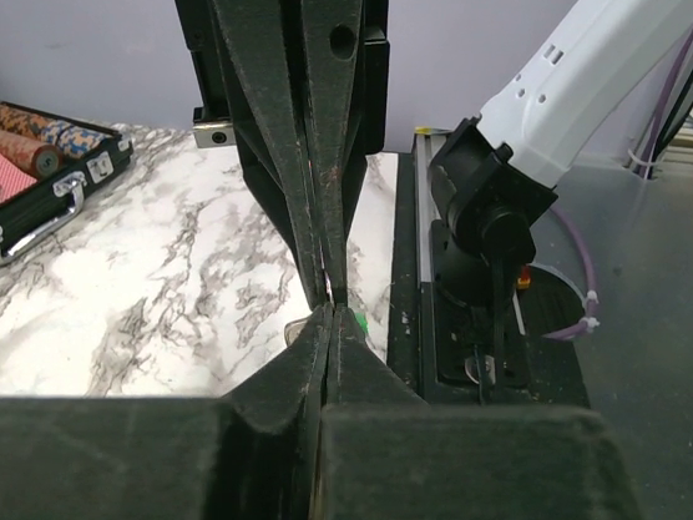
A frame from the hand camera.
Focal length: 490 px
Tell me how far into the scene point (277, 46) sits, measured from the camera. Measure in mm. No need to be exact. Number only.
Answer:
141
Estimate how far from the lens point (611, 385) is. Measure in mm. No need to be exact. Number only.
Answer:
372
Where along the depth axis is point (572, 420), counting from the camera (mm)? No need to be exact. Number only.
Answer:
34
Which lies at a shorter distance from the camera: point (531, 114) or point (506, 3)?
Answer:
point (531, 114)
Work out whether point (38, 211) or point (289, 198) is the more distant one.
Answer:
point (38, 211)
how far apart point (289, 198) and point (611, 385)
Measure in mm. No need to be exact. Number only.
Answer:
337
